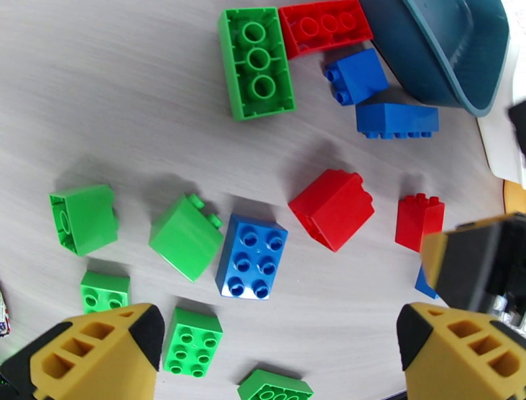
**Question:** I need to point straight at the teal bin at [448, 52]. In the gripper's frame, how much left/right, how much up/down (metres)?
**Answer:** Right: 0.195 metres, then up: 0.122 metres.

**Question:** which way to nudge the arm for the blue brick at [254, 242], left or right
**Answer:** Left.

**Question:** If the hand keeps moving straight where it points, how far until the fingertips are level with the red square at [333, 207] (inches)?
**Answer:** Around 3.1 inches.

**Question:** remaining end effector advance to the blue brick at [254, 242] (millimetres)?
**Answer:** Around 68 millimetres.

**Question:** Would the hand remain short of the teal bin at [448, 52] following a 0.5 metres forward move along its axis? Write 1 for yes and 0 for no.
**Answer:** 0

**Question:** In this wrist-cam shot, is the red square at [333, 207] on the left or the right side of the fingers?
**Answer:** Right.

